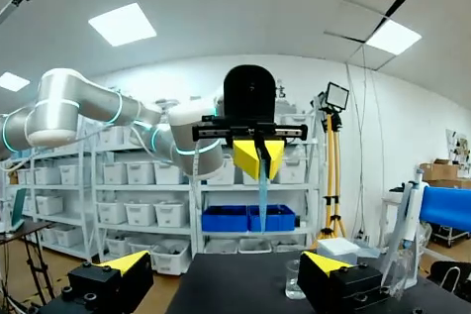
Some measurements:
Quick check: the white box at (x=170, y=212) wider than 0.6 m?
no
